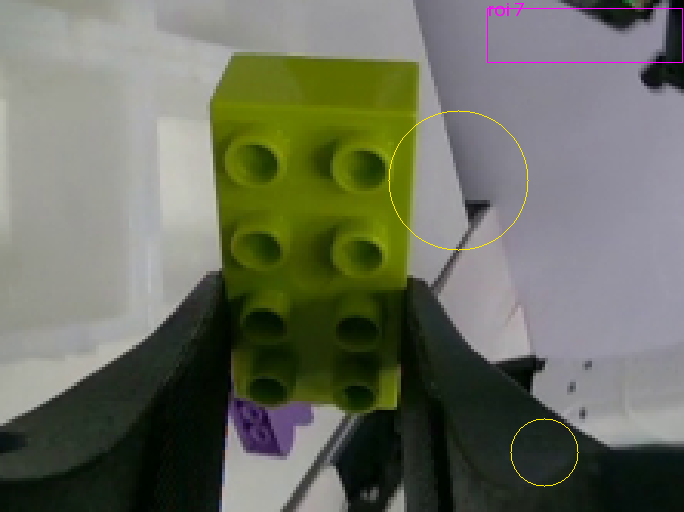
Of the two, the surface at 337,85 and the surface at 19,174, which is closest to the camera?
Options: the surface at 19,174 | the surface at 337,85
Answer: the surface at 337,85
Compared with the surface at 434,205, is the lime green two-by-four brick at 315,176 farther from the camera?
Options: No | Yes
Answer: No
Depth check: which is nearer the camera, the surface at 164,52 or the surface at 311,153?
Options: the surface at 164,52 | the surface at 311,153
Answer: the surface at 311,153
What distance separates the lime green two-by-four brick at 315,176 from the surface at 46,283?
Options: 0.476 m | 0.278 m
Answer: 0.278 m
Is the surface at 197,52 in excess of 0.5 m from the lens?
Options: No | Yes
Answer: No
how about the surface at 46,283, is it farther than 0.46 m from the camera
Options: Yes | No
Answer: No
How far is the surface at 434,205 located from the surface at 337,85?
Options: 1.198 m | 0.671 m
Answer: 0.671 m
